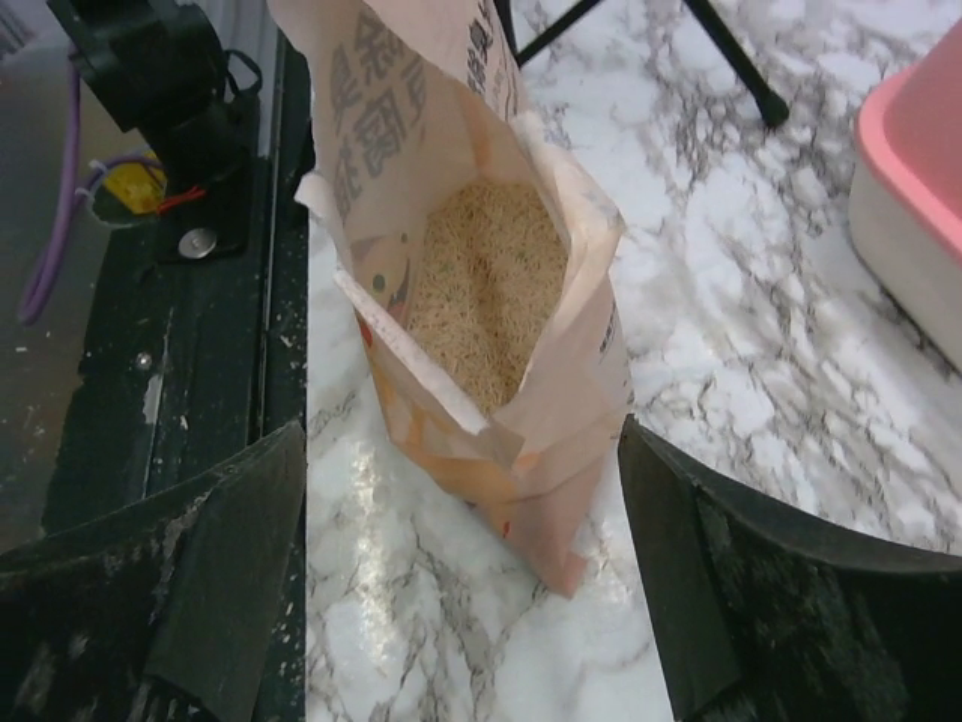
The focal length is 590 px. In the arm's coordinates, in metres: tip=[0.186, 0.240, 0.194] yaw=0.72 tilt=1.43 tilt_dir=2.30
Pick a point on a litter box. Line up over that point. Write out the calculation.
Litter box: pixel (907, 187)
Where the gripper would land: (499, 590)
Offset right in the picture: about 0.222 m
Offset up in the picture: about 0.174 m
Picture right, in the arm's axes = (cos(yaw), sin(yaw)) = (cos(0.72), sin(0.72)) = (0.752, 0.659)
Picture up, in the arm's axes = (-sin(yaw), cos(yaw)) = (-0.659, 0.752)
Move = offset right * picture right + offset up * picture up = 0.222 * (0.752, 0.659) + 0.174 * (-0.659, 0.752) = (0.052, 0.277) m
New position = tip + move = (0.186, 0.240) + (0.052, 0.277) = (0.238, 0.517) m
Distance to move = sqrt(0.052^2 + 0.277^2) = 0.282 m
Already lined up (within 0.02 m)? 0.282 >= 0.02, so no
